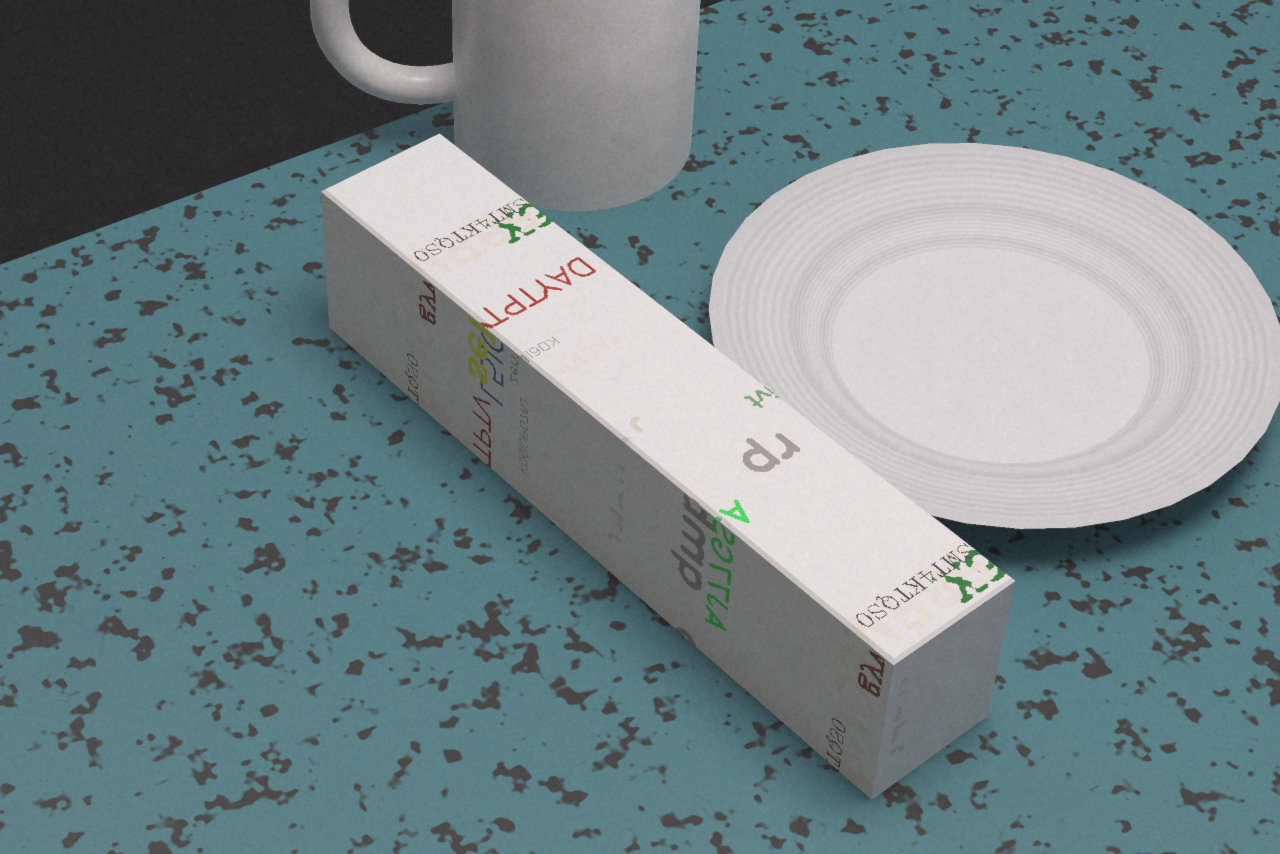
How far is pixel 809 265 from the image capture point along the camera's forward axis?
0.661 metres

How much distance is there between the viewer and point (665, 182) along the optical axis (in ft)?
2.287

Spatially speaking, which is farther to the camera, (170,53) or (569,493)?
(170,53)

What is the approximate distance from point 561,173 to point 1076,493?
16.5cm

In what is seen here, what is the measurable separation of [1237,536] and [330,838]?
0.225m

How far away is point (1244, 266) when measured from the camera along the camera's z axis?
2.167ft

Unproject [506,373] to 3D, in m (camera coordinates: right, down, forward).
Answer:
(-0.030, -0.012, 0.590)

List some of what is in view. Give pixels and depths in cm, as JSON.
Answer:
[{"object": "plate", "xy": [1003, 331], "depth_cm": 65.5}]

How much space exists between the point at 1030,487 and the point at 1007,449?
0.069 feet

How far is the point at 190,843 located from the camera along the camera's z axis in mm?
537

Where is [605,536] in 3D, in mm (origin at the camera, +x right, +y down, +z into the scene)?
(-8, 25, 589)

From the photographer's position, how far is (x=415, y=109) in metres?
1.887

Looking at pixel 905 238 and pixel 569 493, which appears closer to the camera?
pixel 569 493

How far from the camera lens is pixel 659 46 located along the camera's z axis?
0.661m

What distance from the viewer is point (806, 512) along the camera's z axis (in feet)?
1.802

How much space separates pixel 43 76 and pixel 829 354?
1.364 meters

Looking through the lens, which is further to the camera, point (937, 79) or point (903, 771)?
point (937, 79)

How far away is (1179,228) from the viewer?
2.204 feet
